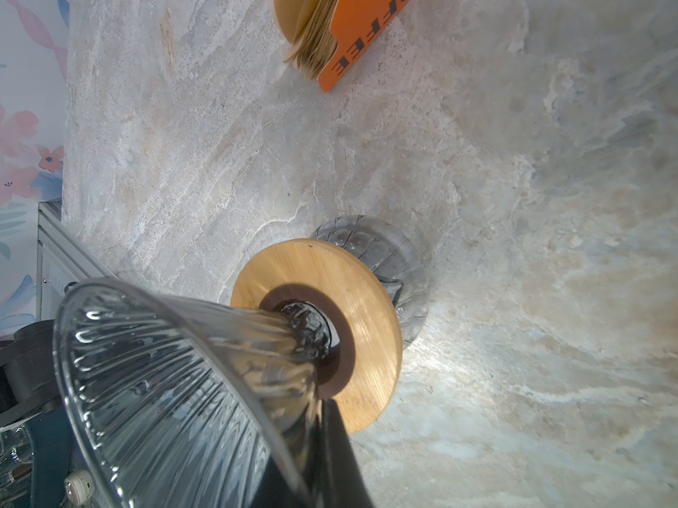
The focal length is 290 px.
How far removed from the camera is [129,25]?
305mm

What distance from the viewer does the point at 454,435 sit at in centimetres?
24.2

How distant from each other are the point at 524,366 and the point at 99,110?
1.751 feet

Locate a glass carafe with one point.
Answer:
(404, 259)

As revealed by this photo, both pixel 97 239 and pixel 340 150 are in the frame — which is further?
pixel 97 239

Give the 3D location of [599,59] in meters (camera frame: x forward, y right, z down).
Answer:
(0.175, 0.144, -0.102)

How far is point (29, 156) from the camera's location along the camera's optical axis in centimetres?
41.7

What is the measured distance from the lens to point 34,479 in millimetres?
480

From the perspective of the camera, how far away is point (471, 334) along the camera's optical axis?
8.82 inches

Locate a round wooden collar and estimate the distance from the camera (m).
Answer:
(368,308), 0.132 m

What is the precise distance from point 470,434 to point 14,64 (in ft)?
2.294

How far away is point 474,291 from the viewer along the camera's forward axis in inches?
8.60

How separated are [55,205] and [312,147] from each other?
1.785 feet

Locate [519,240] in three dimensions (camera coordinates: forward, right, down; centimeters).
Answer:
(20.3, 11.9, -0.9)

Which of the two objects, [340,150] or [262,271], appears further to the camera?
[340,150]

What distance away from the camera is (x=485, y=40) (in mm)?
191

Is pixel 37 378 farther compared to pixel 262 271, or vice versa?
pixel 37 378

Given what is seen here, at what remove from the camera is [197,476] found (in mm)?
119

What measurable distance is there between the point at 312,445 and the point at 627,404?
226 millimetres
